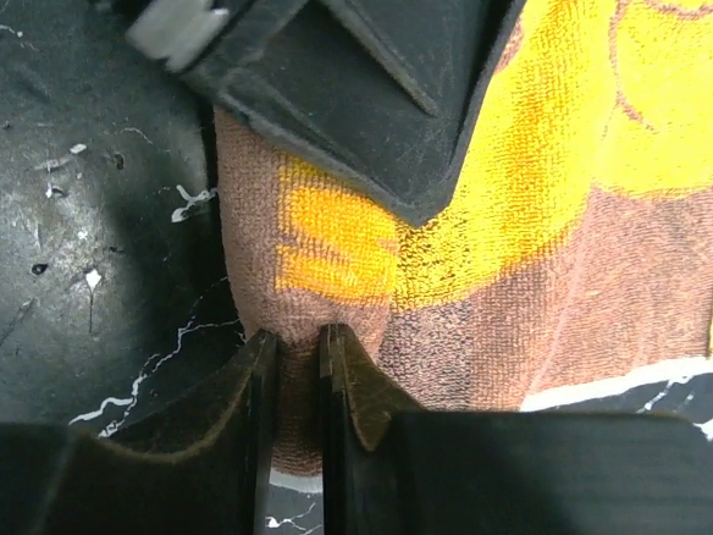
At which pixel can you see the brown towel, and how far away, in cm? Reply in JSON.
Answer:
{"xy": [592, 159], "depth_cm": 16.2}

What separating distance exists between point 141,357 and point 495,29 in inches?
4.84

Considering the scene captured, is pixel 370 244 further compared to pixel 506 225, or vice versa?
pixel 506 225

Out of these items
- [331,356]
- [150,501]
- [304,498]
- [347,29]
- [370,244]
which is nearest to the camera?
[150,501]

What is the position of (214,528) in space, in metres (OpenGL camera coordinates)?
(-0.019, -0.035, -0.069)

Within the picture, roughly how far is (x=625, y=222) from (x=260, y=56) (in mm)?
141

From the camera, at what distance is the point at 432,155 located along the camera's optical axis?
121mm

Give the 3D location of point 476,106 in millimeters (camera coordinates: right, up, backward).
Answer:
(25, 34, -113)

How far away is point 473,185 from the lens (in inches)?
6.15

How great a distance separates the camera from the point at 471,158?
0.508ft

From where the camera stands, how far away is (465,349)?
166 millimetres

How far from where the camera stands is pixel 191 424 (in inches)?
2.97

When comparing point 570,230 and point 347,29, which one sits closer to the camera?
point 347,29

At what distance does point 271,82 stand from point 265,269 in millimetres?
54

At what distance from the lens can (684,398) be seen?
0.761 feet

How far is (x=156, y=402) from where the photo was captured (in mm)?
154

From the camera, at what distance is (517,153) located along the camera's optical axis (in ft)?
0.515

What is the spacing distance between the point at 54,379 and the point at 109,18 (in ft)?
0.317
